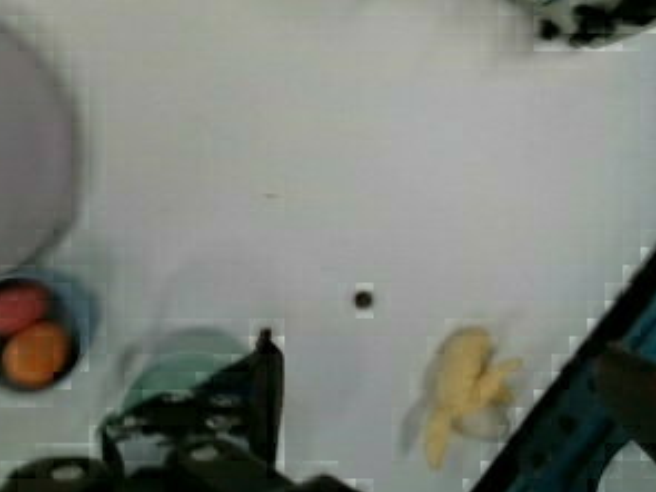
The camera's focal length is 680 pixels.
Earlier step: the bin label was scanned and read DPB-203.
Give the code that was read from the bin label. DPB-203
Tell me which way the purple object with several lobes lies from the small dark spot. It's yellow, and lies to the lower right.
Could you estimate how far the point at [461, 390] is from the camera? I'd estimate 52.7 centimetres.
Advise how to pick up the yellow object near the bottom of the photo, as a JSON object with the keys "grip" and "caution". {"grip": "Close the fingers gently around the thickest part of its body", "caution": "It may be soft, so use light force and avoid pulling on the thin lobes"}
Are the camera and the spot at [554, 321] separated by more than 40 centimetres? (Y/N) Y
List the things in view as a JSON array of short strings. ["white surface", "round pale object at the left edge", "dark bowl holding a red item and an orange item", "translucent green round object", "black gripper parts", "small dark round spot", "yellow object with several lobes", "blue and black object", "black and white object at the top right"]
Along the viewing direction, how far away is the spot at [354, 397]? That's 52.5 centimetres.
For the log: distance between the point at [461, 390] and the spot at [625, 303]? That's roughly 14.7 centimetres.
